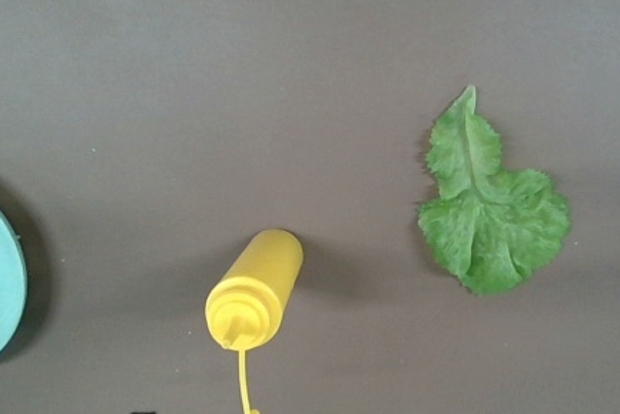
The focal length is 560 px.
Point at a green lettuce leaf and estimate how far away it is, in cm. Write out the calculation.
Location: (494, 225)
Edges: (429, 144), (536, 269)
Span in the image = sqrt((536 - 429)**2 + (269 - 144)**2) = 165 px
Real span ~ 14.3 cm
Depth = focal length * real span / span in the image = 560 * 14.3 / 165 = 48.5 cm
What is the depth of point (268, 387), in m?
0.513
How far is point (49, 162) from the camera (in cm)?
46.1
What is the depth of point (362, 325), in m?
0.497
